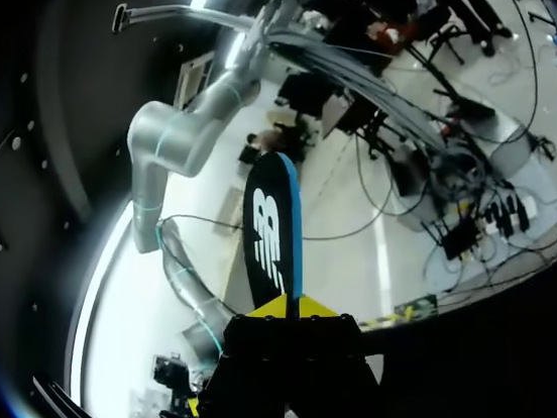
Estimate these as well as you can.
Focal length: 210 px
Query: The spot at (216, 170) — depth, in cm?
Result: 409.0 cm
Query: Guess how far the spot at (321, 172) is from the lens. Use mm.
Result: 3091 mm
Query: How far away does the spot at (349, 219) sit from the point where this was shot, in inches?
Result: 76.3 in
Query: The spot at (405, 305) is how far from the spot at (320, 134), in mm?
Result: 3538 mm
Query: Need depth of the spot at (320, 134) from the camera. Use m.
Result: 3.890 m
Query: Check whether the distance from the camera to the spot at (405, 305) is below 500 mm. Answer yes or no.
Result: No
